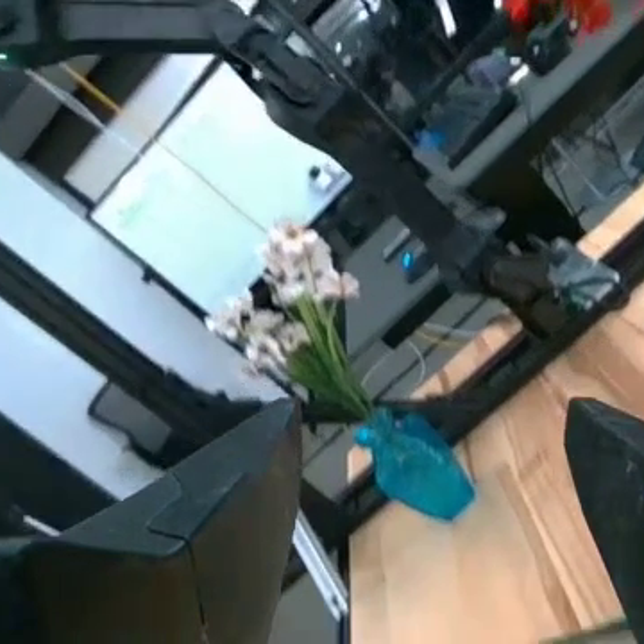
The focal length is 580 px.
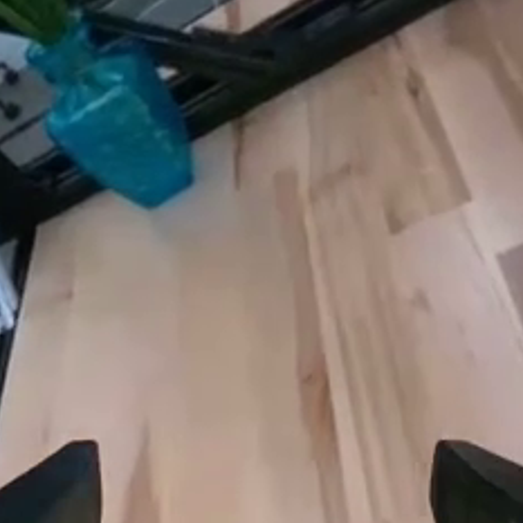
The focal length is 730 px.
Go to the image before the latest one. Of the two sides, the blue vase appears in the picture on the right.
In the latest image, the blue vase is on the left.
